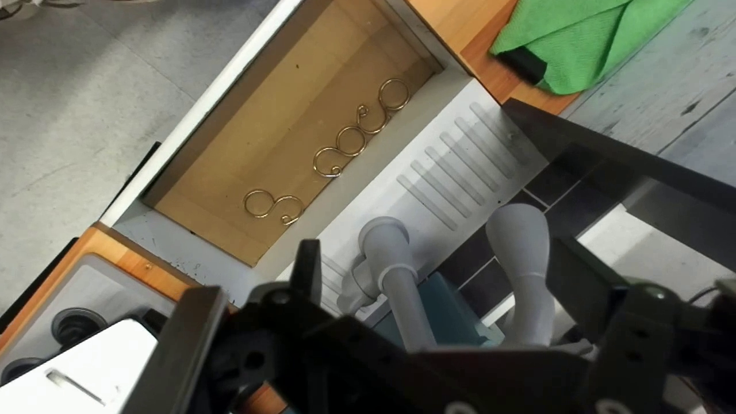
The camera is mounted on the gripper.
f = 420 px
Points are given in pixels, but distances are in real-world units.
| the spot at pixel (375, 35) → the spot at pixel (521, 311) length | 12 inches |
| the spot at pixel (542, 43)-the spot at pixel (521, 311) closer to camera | the spot at pixel (521, 311) |
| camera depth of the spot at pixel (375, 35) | 17 inches |
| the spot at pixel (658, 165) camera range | 9 inches |
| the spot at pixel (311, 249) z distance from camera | 6 inches |
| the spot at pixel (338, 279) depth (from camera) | 17 inches |
